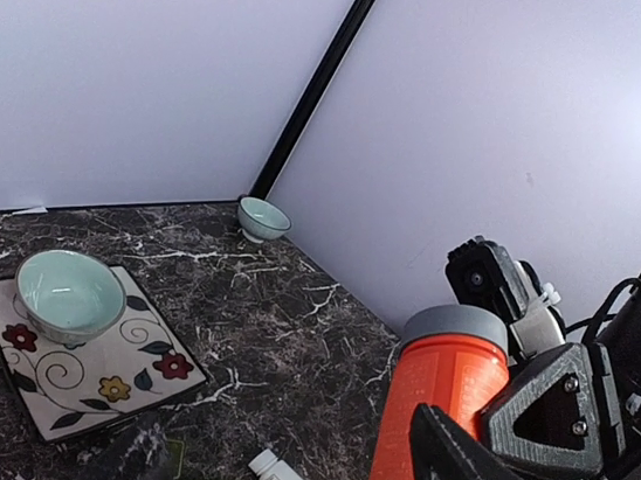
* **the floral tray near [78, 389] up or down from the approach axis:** down
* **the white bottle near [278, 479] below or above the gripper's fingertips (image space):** below
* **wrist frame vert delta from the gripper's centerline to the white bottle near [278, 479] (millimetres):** down by 279
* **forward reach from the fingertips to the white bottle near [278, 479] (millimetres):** 141
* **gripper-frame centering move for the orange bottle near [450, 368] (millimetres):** right by 61 and down by 21
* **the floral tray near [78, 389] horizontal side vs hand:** left
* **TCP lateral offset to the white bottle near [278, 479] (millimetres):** left by 8
